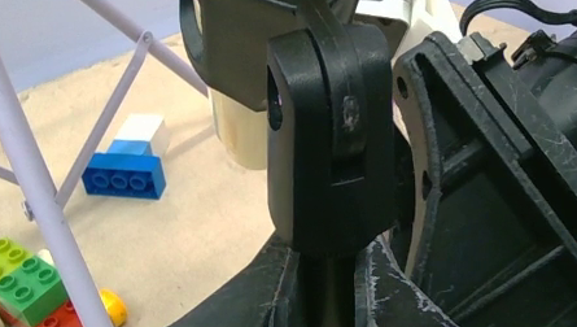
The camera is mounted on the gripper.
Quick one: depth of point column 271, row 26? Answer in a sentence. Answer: Point column 271, row 26 lies at roughly 102 mm from the camera.
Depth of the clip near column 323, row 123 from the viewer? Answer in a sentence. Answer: Looking through the camera, the clip near column 323, row 123 is about 86 mm away.
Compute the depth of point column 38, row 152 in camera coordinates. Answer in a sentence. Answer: Seen from the camera, point column 38, row 152 lies at a depth of 304 mm.
